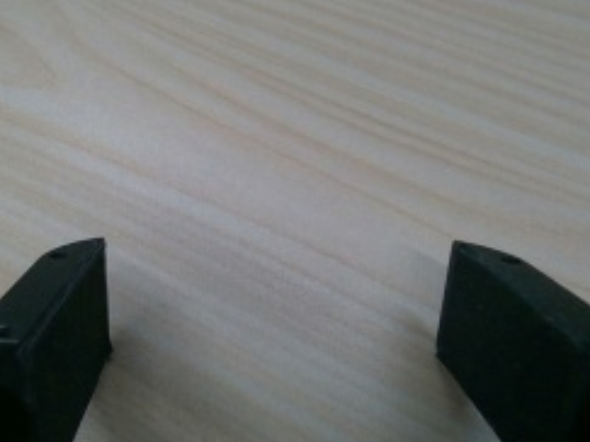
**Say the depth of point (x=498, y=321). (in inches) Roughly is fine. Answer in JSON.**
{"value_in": 3}

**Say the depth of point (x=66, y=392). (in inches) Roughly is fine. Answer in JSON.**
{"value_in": 3}

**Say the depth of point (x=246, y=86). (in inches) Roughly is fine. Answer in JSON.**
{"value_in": 6}

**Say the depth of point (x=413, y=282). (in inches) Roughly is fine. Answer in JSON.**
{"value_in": 5}

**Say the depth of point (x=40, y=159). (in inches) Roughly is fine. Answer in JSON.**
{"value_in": 5}

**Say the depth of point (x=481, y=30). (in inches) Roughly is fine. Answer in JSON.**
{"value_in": 6}

